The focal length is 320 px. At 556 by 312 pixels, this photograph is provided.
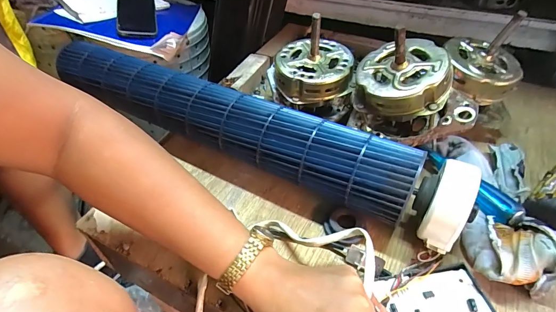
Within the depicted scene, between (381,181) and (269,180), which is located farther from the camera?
(269,180)

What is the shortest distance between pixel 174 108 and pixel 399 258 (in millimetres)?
333

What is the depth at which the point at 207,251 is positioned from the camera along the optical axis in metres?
0.258

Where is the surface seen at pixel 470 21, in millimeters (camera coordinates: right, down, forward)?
(357, -250, 599)

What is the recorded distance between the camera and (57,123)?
9.57 inches

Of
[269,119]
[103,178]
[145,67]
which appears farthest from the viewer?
[145,67]

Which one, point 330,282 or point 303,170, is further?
point 303,170

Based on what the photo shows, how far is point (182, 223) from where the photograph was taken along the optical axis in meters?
0.260

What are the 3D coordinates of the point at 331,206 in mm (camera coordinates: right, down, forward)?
(64, 61, 379)

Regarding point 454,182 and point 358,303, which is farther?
point 454,182

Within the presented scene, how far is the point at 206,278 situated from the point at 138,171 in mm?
129

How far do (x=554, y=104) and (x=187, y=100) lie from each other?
1.934ft

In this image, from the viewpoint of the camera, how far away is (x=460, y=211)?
0.992ft

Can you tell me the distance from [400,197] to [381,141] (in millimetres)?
66

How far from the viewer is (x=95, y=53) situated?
50.9cm

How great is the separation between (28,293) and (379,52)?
43.6 cm

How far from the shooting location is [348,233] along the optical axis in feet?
1.025

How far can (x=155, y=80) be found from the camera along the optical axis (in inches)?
17.64

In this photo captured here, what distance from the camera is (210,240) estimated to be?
0.260 metres

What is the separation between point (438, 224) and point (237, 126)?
24.4 centimetres

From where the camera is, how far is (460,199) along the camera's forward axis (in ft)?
1.007

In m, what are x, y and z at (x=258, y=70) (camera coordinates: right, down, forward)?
(-0.036, -0.156, 0.579)

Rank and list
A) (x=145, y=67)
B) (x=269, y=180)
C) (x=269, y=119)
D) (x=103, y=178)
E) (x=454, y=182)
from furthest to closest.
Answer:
(x=145, y=67), (x=269, y=180), (x=269, y=119), (x=454, y=182), (x=103, y=178)
